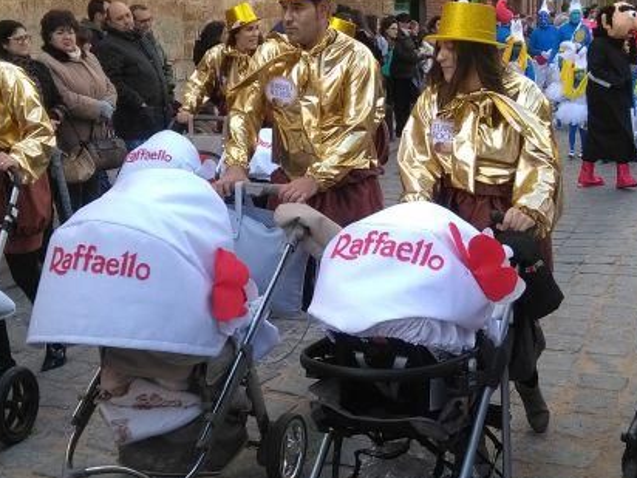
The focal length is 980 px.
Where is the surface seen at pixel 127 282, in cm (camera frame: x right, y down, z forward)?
(-60, 14, 314)

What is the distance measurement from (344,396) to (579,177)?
8.24m

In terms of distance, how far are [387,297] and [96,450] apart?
7.05 feet

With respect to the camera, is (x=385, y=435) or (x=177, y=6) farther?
(x=177, y=6)

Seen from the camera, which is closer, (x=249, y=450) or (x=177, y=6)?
(x=249, y=450)

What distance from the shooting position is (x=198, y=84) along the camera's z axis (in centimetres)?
815

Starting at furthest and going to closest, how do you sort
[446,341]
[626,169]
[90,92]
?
[626,169]
[90,92]
[446,341]

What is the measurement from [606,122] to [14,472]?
7330mm

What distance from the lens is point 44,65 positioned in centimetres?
651

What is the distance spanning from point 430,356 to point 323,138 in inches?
73.4

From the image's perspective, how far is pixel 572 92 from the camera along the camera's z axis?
12111 mm

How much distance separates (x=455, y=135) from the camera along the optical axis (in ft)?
12.7

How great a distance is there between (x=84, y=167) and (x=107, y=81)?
66cm

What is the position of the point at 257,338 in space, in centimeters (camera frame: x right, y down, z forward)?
(-23, 38, 379)

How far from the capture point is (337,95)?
4.50 m

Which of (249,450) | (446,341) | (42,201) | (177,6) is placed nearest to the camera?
(446,341)

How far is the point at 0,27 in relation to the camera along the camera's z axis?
6155 millimetres

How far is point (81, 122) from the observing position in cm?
669

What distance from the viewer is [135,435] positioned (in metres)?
3.50

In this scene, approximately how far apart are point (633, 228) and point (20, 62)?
5112 mm

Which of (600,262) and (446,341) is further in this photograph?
(600,262)

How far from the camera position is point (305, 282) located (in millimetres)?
4636

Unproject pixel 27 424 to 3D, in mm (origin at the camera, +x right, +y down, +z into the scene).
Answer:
(-1320, 841, 4529)
